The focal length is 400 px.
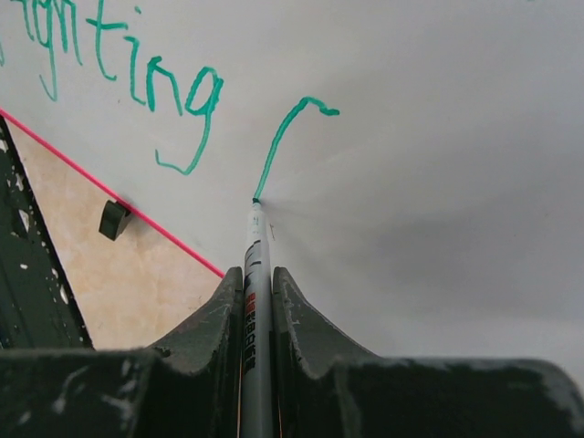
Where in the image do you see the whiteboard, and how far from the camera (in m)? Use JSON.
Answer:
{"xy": [478, 182], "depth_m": 0.132}

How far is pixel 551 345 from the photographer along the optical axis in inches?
6.18

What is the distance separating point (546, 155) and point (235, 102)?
4.37 inches

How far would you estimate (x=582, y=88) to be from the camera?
0.10 meters

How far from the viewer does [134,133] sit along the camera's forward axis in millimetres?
209

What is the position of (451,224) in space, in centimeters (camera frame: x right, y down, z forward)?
(5.8, 0.2, 14.6)

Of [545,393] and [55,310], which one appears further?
[55,310]

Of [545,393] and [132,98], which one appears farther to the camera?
[132,98]

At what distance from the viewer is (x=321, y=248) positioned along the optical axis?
0.19 meters

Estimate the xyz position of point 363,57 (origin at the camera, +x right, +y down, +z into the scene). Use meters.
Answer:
(0.022, -0.051, 0.126)

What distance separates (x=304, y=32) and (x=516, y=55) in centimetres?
6.3

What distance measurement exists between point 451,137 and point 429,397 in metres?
0.11

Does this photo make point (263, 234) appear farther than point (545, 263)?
Yes

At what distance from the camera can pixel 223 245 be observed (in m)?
0.23

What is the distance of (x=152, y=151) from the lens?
0.21 m

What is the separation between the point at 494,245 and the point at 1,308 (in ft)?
1.11

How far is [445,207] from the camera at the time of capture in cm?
14.3

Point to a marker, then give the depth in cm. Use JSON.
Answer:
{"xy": [253, 246], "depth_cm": 15.3}

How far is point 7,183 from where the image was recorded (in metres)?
0.29
